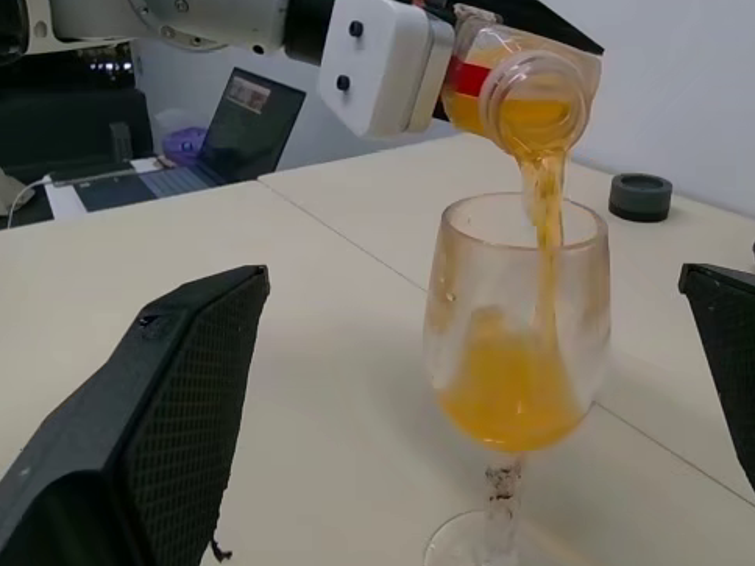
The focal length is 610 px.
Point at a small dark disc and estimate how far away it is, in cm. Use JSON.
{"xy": [643, 195], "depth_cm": 64.8}
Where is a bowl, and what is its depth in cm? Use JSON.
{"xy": [512, 398], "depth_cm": 22.3}
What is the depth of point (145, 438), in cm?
6.1
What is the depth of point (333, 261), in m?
0.573
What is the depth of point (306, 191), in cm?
75.0
